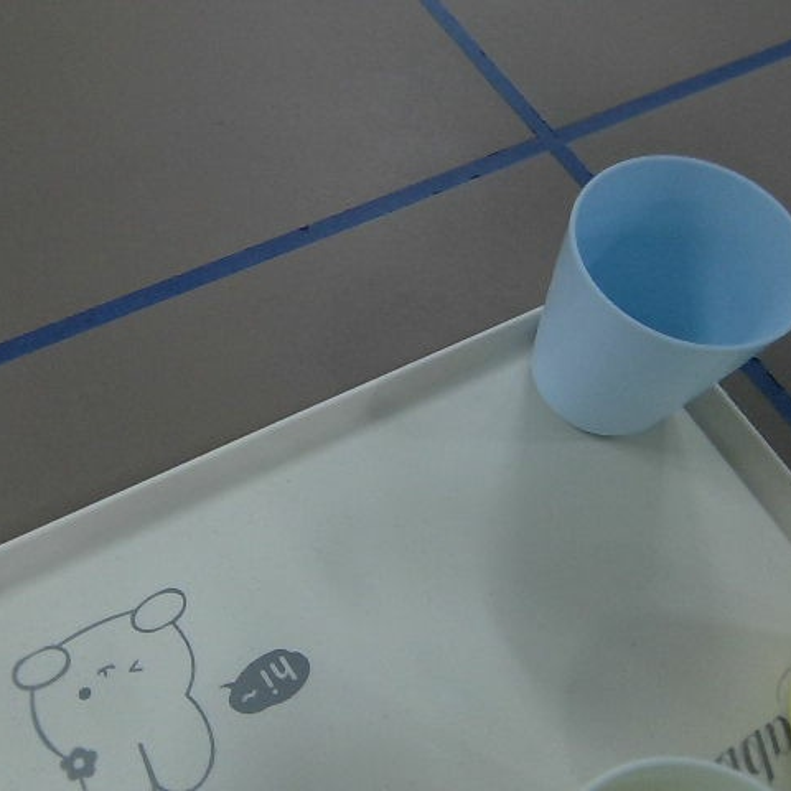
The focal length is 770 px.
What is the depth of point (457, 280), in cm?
33.4
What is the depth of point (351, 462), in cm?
28.9
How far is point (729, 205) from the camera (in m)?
0.255
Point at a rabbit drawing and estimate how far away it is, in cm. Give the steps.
Pixel: (114, 701)
Endpoints: (32, 718), (191, 687)
Span in the image = √((191 - 32)² + (718 - 687)²) = 162 px
Actual span ≈ 5.0 cm
Depth = focal length · actual span / span in the image = 770 · 5.0 / 162 = 23.8 cm
